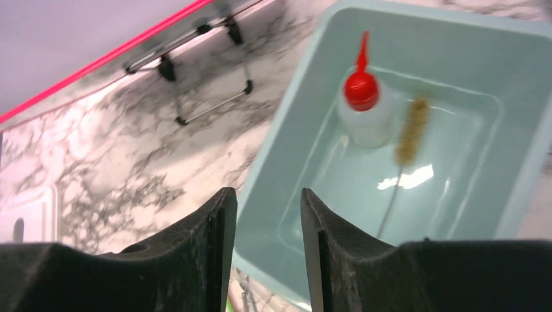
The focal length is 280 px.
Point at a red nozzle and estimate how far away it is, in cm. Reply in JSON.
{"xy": [362, 98], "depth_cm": 26.1}
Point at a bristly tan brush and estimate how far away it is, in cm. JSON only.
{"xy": [411, 129], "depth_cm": 35.9}
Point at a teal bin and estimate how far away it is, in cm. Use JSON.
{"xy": [455, 16], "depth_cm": 23.8}
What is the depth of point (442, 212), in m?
0.332
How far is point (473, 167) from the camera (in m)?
0.318
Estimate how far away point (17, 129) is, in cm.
71.0
